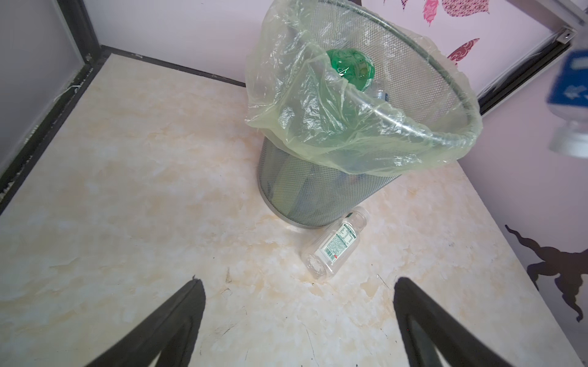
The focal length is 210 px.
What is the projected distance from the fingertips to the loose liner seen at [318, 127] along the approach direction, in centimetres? I'd say 11.2 centimetres.
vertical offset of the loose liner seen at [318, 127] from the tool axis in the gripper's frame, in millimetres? Shift 43 millimetres up.
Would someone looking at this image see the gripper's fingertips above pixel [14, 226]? No.
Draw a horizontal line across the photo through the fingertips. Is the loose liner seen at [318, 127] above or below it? The loose liner seen at [318, 127] appears above the fingertips in the photo.
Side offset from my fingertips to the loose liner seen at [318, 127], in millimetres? That's 20 millimetres to the right.
